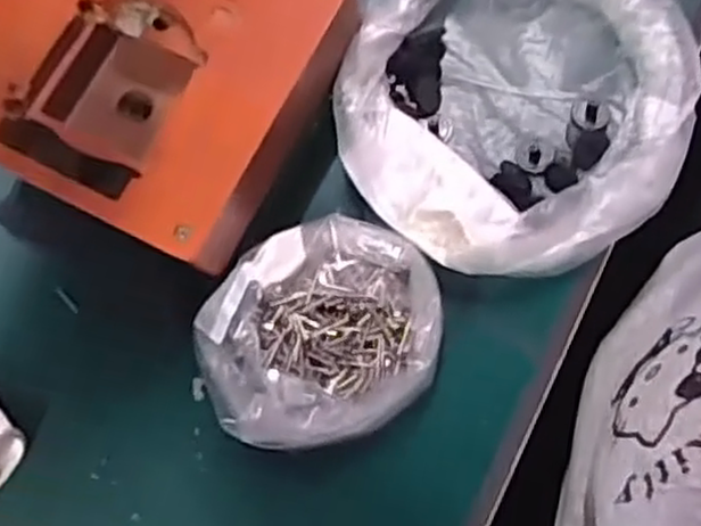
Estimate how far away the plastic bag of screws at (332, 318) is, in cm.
39.7
